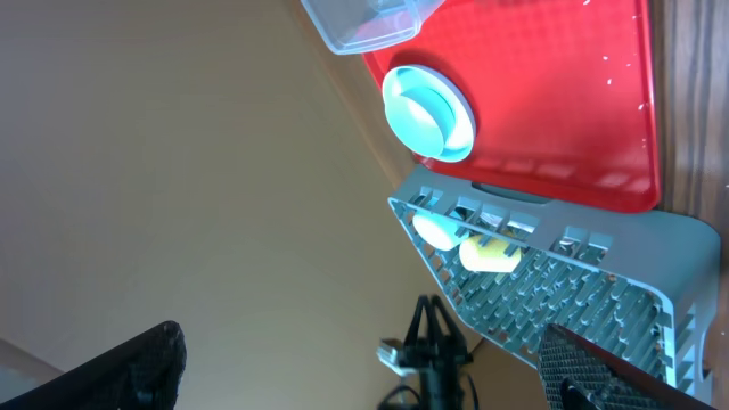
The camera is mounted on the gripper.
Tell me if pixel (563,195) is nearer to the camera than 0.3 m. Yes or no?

no

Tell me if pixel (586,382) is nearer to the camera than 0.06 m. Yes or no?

no

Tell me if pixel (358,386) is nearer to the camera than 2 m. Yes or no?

yes

